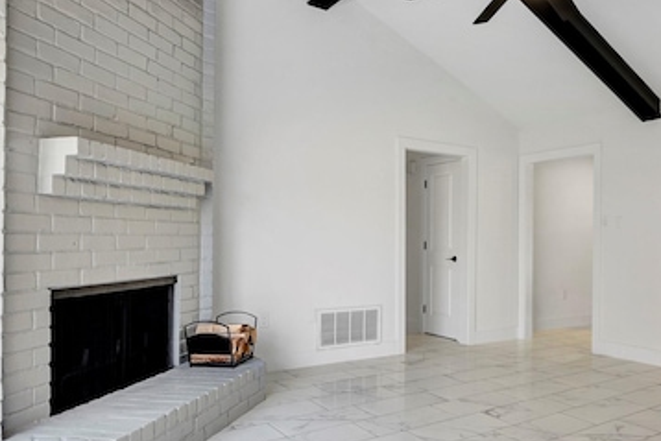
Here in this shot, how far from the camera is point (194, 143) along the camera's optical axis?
171 inches

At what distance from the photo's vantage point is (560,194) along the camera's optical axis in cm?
711

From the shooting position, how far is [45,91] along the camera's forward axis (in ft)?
10.2

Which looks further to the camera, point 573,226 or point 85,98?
point 573,226

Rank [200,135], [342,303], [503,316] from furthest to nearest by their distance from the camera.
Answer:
[503,316] → [342,303] → [200,135]

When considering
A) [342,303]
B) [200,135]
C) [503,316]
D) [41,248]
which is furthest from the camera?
[503,316]

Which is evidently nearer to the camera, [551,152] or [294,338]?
[294,338]

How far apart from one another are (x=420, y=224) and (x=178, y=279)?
3382mm

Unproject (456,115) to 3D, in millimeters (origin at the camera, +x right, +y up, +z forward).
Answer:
(1358, 1116, 5890)

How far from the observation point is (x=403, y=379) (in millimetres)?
4556

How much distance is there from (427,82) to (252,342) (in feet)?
10.4

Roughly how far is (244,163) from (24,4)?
2.01 metres

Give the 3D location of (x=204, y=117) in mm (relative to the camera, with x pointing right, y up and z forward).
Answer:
(-912, 768, 4443)

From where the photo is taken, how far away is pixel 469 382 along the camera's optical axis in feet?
14.3

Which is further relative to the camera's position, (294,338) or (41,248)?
(294,338)

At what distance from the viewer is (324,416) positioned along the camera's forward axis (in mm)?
3662

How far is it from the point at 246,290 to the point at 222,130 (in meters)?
1.30

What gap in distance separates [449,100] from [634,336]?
301 cm

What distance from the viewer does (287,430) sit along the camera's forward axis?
3413 mm

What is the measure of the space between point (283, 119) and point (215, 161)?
719 mm

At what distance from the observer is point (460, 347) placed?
576 cm

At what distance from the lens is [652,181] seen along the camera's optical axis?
4.91 metres

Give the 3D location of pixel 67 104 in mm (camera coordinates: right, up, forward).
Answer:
(-1350, 606, 3234)
